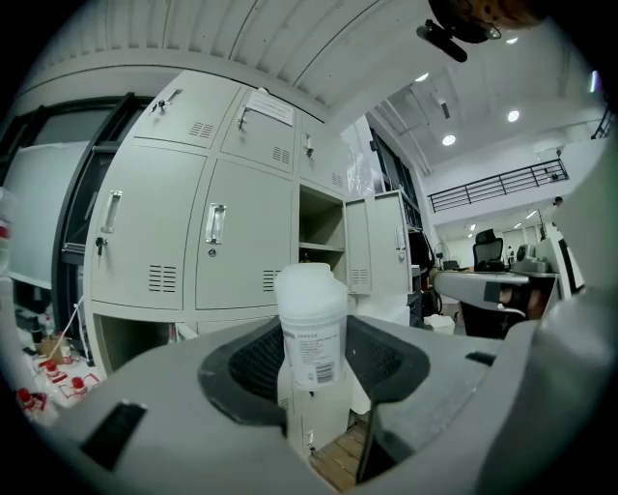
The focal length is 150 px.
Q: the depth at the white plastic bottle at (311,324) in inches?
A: 3.4 inches.
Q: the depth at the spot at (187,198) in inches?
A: 11.9 inches.
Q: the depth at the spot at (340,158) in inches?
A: 28.0 inches.
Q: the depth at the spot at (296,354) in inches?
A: 3.7 inches.
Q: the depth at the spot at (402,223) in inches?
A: 20.7 inches.
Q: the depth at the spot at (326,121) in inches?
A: 55.0 inches.
